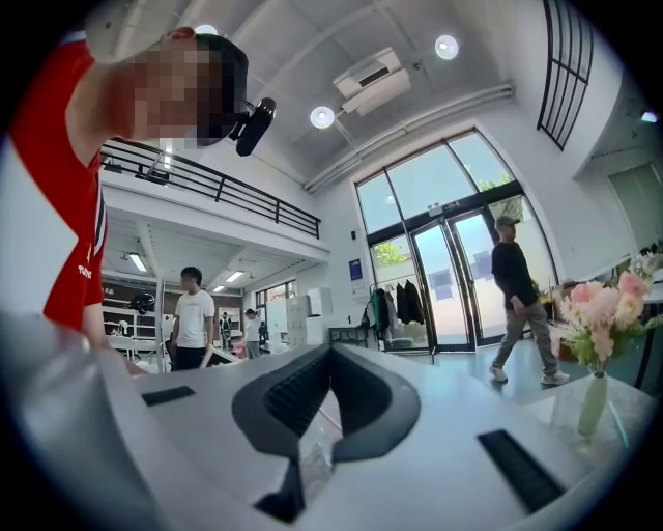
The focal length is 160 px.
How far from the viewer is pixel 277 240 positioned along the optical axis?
2956 millimetres

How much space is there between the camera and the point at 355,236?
3519 mm

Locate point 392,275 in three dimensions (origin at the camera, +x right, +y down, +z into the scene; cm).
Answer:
(124.4, 23.5, 315.2)

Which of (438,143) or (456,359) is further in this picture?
(438,143)

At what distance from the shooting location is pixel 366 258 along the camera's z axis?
3304 millimetres

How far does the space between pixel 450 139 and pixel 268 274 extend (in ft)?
21.24

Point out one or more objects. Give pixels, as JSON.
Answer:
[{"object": "table", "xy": [539, 396]}]

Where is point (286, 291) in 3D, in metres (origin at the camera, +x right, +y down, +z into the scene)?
(-1.476, 0.888, 4.839)

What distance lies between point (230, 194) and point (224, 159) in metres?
1.13

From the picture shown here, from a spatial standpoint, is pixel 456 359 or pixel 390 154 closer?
pixel 456 359

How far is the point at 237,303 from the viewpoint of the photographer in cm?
583.3

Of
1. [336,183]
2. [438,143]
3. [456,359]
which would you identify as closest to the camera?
[456,359]

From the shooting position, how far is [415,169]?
3132 mm

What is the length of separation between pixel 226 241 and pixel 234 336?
189.94 inches

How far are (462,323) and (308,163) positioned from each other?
5.78m

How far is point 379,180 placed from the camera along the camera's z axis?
145.13 inches

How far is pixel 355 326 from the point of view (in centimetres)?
296.1

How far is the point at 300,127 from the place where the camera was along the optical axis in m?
3.37
